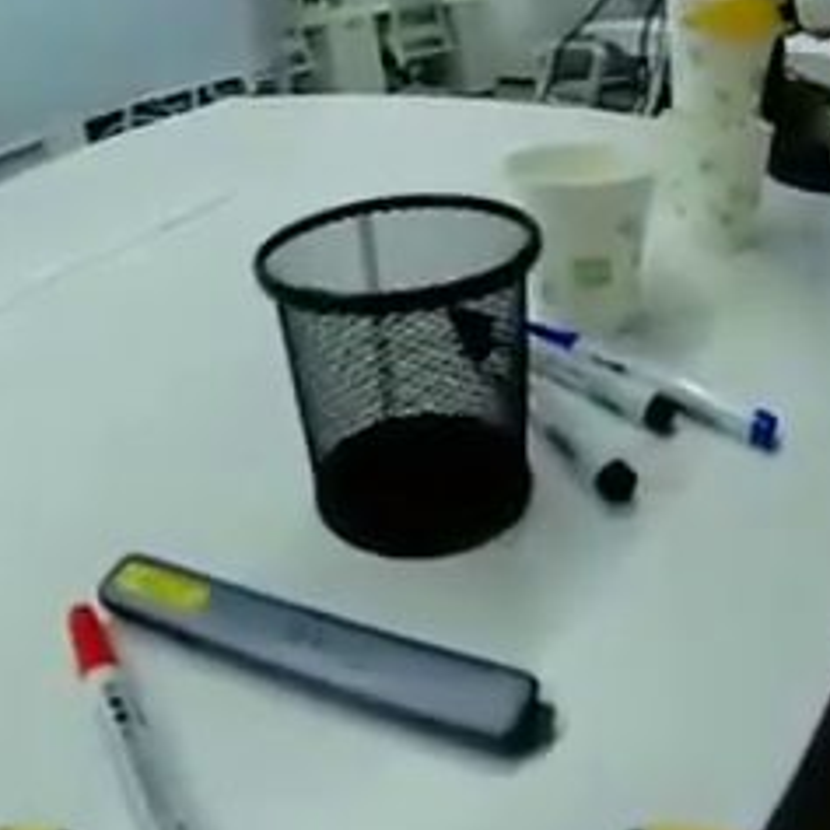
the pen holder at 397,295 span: 12.7 cm
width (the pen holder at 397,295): 7.0 cm
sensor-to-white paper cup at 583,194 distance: 29.6 cm
